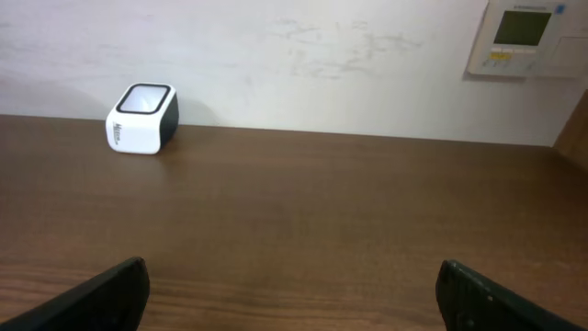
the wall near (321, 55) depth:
57 centimeters
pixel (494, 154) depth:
61 centimeters
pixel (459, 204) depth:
44 centimeters
